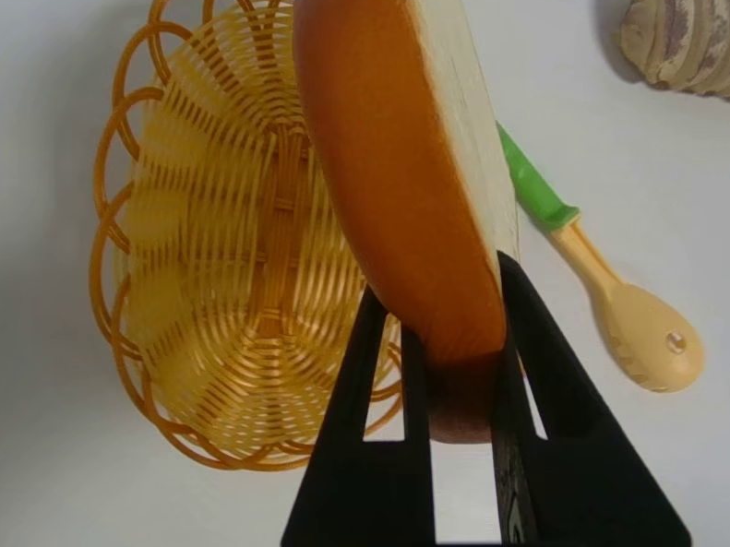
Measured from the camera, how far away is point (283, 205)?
9.58 inches

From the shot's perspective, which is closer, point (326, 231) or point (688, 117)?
point (326, 231)

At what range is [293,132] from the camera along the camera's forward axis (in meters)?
0.250

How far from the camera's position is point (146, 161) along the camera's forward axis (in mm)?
205

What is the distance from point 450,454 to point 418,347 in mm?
168

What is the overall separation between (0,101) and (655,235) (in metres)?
0.302

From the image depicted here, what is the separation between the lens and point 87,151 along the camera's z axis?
0.805 feet

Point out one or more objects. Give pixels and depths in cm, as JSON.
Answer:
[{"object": "bread slice", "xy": [397, 174], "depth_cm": 8.8}, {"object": "yellow basket", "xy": [211, 246], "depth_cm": 23.1}]

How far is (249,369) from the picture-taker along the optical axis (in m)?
0.223

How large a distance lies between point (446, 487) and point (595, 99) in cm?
20.9

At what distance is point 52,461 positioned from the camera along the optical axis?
220 millimetres

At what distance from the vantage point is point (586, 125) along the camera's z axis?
0.301 metres

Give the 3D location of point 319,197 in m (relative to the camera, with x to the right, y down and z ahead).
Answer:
(-0.018, -0.031, 0.248)

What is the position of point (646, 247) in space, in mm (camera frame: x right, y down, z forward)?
(143, -13, 294)

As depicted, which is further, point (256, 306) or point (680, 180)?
point (680, 180)

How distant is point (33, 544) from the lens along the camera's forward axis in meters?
0.214

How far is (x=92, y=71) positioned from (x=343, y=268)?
0.436 ft

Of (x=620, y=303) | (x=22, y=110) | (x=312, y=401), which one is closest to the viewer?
(x=312, y=401)
